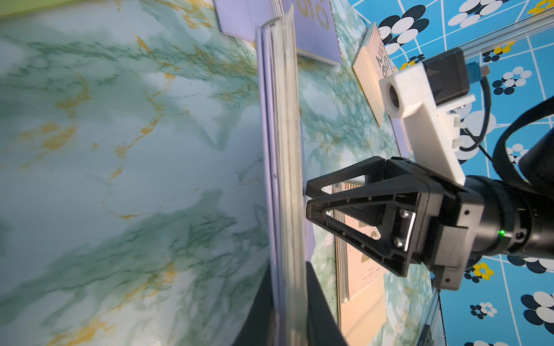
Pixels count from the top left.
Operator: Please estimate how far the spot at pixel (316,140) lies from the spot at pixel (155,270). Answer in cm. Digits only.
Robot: 20.7
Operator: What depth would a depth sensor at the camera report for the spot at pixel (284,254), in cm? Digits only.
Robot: 6.2
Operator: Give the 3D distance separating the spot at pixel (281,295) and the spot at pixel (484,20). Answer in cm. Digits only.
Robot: 87.2
